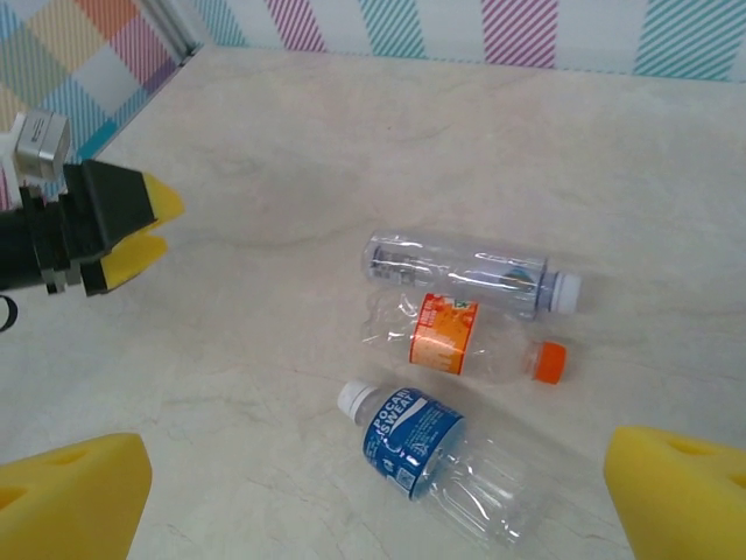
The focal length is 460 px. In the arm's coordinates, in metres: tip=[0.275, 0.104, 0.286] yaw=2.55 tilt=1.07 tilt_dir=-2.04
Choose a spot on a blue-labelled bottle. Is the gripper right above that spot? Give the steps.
Blue-labelled bottle: pixel (455, 265)
Spot straight below the gripper: (467, 548)
Gap right in the image ≈ 0.018 m, ignoring height (the point only appears left of the landing spot because of the viewpoint)
Gap up in the image ≈ 0.215 m
Image right, in the arm's axes = (cos(yaw), sin(yaw)) = (cos(2.55), sin(2.55)) = (-0.830, 0.558)
Image up, in the arm's axes = (-sin(yaw), cos(yaw)) = (-0.558, -0.830)
Move = gap right × image right + gap up × image up = 0.018 × (-0.830, 0.558) + 0.215 × (-0.558, -0.830) = (-0.135, -0.168) m
Target = tip + move = (0.275, 0.104) + (-0.135, -0.168) = (0.140, -0.064) m
Length of the move = √((-0.135)² + (-0.168)²) = 0.216 m
Lined up (within 0.02 m)? 0.216 ≥ 0.02, so no
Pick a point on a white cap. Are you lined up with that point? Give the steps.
White cap: pixel (565, 294)
Spot straight below the gripper: (467, 548)
Gap right in the image ≈ 0.097 m
Gap up in the image ≈ 0.162 m
Image right, in the arm's axes = (cos(yaw), sin(yaw)) = (cos(2.55), sin(2.55)) = (-0.830, 0.558)
Image up, in the arm's axes = (-sin(yaw), cos(yaw)) = (-0.558, -0.830)
Move = gap right × image right + gap up × image up = 0.097 × (-0.830, 0.558) + 0.162 × (-0.558, -0.830) = (-0.171, -0.080) m
Target = tip + move = (0.275, 0.104) + (-0.171, -0.080) = (0.104, 0.024) m
Length of the move = √((-0.171)² + (-0.080)²) = 0.189 m
Lined up (within 0.02 m)? 0.189 ≥ 0.02, so no
